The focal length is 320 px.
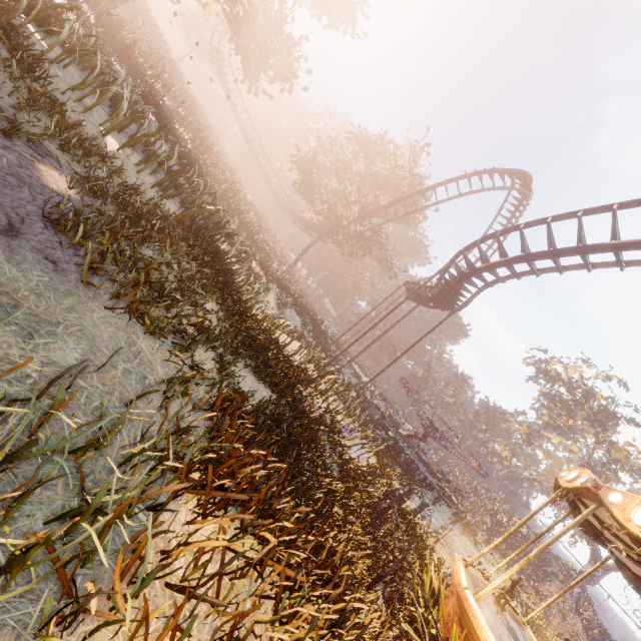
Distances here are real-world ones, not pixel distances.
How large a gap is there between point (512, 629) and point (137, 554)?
36.9 ft

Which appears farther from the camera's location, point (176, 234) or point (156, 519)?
point (176, 234)

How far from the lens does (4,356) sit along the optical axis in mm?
1952

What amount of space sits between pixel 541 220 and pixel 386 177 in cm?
2323

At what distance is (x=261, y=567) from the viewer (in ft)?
8.08

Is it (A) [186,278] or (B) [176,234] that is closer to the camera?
(A) [186,278]

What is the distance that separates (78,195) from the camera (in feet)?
14.6

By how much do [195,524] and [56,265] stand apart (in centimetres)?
262

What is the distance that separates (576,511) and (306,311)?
2069cm

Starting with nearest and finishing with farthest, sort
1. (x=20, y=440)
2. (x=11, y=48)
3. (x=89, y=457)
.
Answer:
1. (x=20, y=440)
2. (x=89, y=457)
3. (x=11, y=48)

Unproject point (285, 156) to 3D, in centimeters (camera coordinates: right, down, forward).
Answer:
(-781, -3701, 7244)

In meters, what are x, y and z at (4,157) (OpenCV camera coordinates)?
(-3.46, -1.78, 3.51)

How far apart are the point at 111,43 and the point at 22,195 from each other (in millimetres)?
18248

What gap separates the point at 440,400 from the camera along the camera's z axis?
7888cm

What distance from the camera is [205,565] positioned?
6.25 ft

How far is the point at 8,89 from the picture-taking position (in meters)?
4.58

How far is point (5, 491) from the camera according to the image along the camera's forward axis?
1491mm

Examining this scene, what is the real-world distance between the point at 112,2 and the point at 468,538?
133 ft

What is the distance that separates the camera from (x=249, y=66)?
20172 millimetres

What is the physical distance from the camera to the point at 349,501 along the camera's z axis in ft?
29.9

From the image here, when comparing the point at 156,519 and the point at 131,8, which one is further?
the point at 131,8

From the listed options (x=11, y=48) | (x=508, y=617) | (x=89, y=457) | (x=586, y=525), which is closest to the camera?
(x=89, y=457)

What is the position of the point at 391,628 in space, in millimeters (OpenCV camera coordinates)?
(1265, 5518, 5742)
